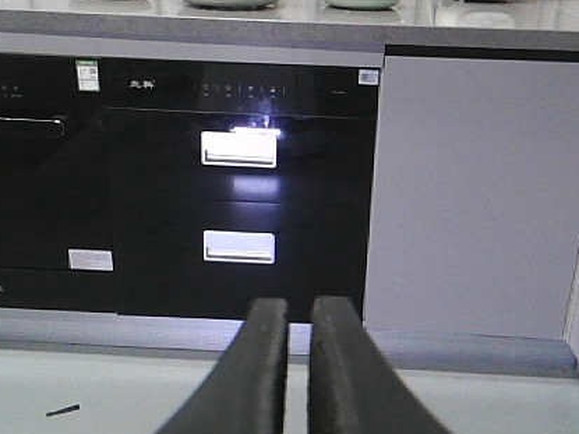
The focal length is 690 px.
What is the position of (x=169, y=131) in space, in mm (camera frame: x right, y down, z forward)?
(-257, -183, 1482)

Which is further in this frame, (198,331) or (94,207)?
(198,331)

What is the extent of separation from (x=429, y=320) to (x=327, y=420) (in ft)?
5.229

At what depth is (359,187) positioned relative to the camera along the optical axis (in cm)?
151.5

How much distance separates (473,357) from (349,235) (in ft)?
1.480

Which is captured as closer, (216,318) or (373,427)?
(373,427)

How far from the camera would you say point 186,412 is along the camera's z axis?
0.270 ft

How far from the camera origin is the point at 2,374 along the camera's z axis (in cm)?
165.1

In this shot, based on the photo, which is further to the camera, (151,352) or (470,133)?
(151,352)

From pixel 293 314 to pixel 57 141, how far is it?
2.198 ft

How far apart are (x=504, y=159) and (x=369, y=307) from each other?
0.459 metres

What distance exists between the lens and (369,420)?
0.081 metres

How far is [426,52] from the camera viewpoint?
1.372 meters

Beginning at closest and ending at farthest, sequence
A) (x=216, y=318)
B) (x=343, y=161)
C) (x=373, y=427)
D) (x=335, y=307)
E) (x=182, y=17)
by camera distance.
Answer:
(x=373, y=427)
(x=335, y=307)
(x=182, y=17)
(x=343, y=161)
(x=216, y=318)

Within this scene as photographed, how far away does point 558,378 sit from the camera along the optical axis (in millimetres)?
1696

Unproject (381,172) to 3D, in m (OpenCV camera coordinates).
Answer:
(0.199, -0.096, 1.490)

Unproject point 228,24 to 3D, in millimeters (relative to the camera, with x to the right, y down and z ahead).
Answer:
(-123, -386, 1371)

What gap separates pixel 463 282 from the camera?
5.224 ft

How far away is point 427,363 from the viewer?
5.622 ft

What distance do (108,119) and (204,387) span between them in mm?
1460

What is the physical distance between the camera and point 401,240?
1559 mm

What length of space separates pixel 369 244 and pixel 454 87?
405 mm

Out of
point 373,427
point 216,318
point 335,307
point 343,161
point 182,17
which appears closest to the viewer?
point 373,427
